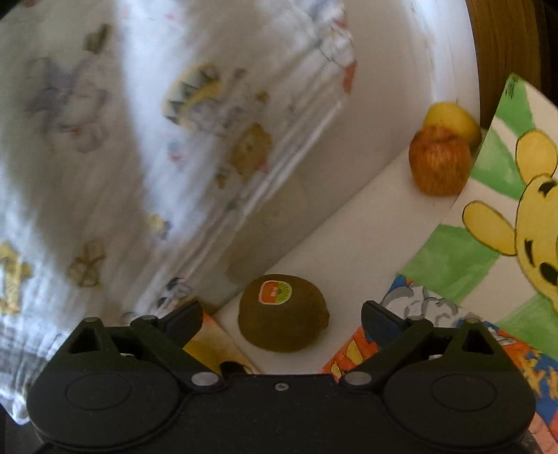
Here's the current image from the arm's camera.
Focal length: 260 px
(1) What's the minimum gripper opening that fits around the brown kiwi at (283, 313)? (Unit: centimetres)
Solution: 6.2 cm
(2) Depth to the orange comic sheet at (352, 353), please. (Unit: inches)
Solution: 6.4 in
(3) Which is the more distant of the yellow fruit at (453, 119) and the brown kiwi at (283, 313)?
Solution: The yellow fruit
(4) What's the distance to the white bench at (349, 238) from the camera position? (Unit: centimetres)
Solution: 22.4 cm
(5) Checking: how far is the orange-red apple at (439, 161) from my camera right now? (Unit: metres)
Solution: 0.181 m
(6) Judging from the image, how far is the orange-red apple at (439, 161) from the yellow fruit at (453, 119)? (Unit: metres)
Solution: 0.065 m
